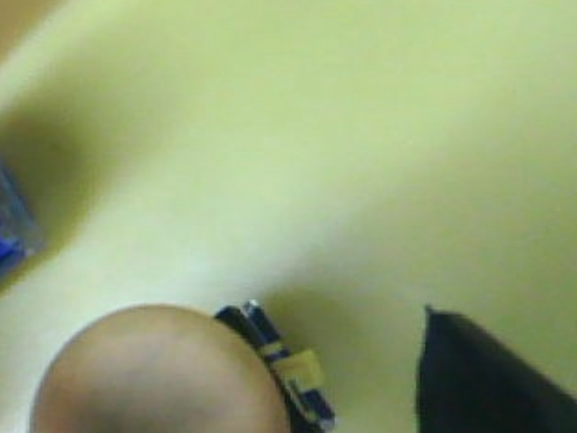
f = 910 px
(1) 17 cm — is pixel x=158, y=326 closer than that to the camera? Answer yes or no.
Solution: yes
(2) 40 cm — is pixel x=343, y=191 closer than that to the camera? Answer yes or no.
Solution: yes
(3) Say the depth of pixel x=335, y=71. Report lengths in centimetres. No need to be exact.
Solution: ~21 cm
